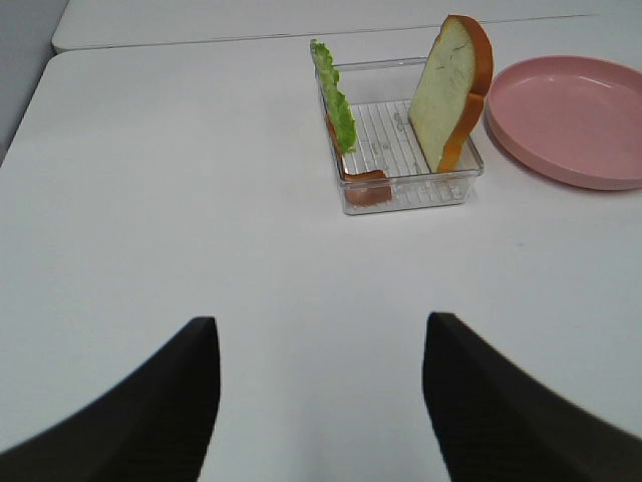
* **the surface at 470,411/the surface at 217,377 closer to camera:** the surface at 470,411
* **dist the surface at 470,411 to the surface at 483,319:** 13.0 inches
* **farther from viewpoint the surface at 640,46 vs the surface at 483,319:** the surface at 640,46
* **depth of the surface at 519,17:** 28.5 inches
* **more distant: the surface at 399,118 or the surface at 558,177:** the surface at 399,118
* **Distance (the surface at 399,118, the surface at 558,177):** 7.1 inches
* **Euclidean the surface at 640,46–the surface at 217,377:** 30.1 inches
